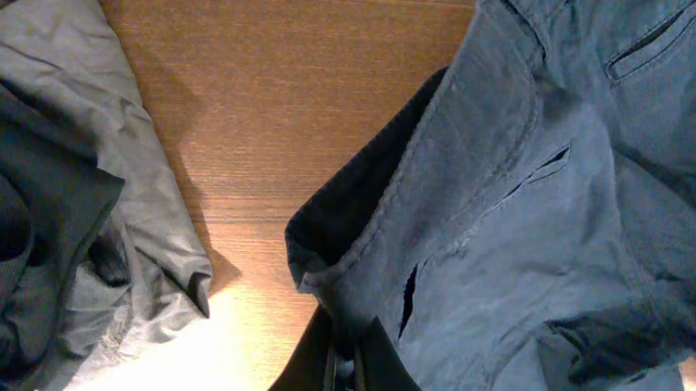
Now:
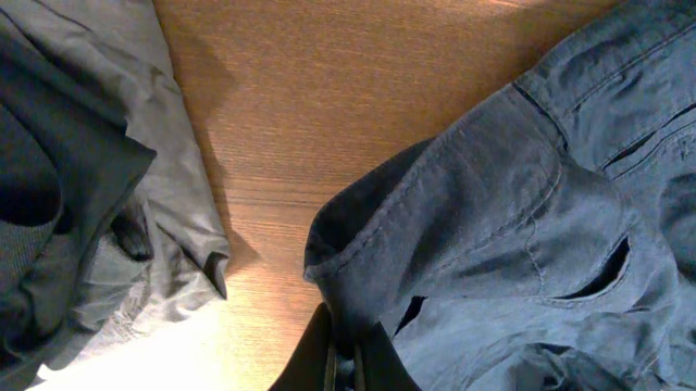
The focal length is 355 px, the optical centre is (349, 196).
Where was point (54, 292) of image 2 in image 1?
[36, 322]
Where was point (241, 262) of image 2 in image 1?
[224, 280]
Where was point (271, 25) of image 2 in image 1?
[232, 48]
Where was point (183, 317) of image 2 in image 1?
[169, 338]
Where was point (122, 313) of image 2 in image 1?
[109, 337]
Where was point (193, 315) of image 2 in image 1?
[178, 335]
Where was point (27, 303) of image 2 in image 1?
[12, 334]
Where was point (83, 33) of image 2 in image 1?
[52, 71]
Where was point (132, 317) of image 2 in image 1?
[118, 341]
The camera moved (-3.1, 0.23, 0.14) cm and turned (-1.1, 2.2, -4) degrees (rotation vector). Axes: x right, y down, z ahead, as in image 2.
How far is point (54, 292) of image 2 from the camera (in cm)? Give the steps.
In image 1: (36, 322)
Lens distortion: small
Corrected for the turn = (36, 322) rotated by (1.1, -2.2, 4) degrees = (5, 296)
Shift in x = 5 − 54 = -49 px
Pixels from centre = 5 − 349 = -344 px
Depth = (focal length × move right − pixels from centre × move ahead) ÷ shift = (355 × (-3.1) − (-344) × 0.14) ÷ (-49) = (-1100.5 − (-48.16)) ÷ (-49) = -1052.34 ÷ (-49) = 21.5 cm
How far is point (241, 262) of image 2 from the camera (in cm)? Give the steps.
In image 1: (224, 280)
Lens distortion: small
Corrected for the turn = (224, 280) rotated by (1.1, -2.2, 4) degrees = (204, 265)
Shift in x = 204 − 241 = -37 px
Pixels from centre = 204 − 349 = -145 px
Depth = (focal length × move right − pixels from centre × move ahead) ÷ shift = (355 × (-3.1) − (-145) × 0.14) ÷ (-37) = (-1100.5 − (-20.3)) ÷ (-37) = -1080.2 ÷ (-37) = 29.2 cm
